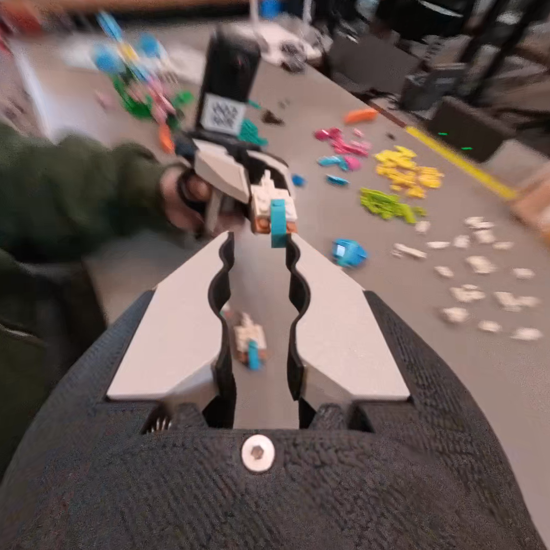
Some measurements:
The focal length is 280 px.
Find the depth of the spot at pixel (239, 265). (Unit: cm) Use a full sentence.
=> The spot at pixel (239, 265) has a depth from the camera of 32.5 cm.
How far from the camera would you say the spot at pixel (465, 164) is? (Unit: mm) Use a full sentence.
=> The estimated depth of the spot at pixel (465, 164) from the camera is 490 mm.
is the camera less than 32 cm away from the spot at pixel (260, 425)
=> Yes
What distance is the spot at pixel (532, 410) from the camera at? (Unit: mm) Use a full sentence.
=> Seen from the camera, the spot at pixel (532, 410) lies at a depth of 275 mm.
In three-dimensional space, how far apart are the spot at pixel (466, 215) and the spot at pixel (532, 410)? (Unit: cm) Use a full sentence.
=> As the crow flies, the spot at pixel (466, 215) to the spot at pixel (532, 410) is 25.7 cm.
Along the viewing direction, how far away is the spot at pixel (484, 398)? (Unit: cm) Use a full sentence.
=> The spot at pixel (484, 398) appears at a camera distance of 27.5 cm.
